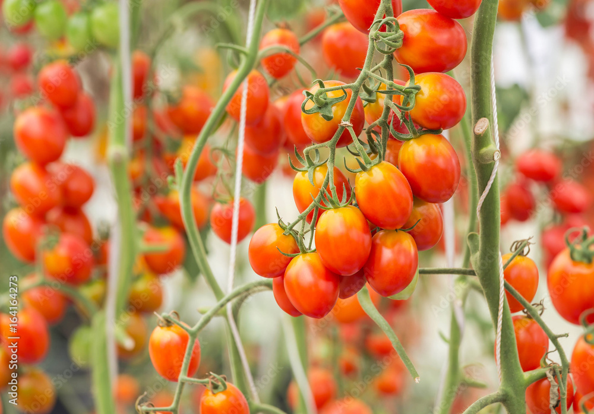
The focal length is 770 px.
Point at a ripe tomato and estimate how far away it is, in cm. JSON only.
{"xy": [430, 41], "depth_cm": 40.2}
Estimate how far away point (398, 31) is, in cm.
40.2
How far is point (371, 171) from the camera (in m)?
0.397
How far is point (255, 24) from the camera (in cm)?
55.1
